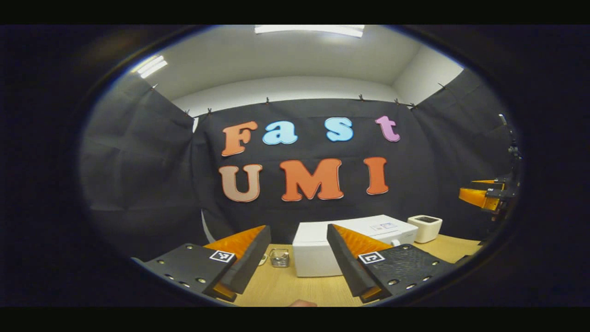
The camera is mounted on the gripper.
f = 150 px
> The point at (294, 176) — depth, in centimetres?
The camera is 95.5 centimetres from the point at (294, 176).
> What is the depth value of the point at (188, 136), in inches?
The depth is 42.5 inches.
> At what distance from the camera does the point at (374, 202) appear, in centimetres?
89.0 centimetres or so.
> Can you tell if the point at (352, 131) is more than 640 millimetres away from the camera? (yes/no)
Yes.
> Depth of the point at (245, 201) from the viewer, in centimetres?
The depth is 96.9 centimetres.
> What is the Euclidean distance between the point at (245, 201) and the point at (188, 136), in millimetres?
I'd say 897 millimetres.
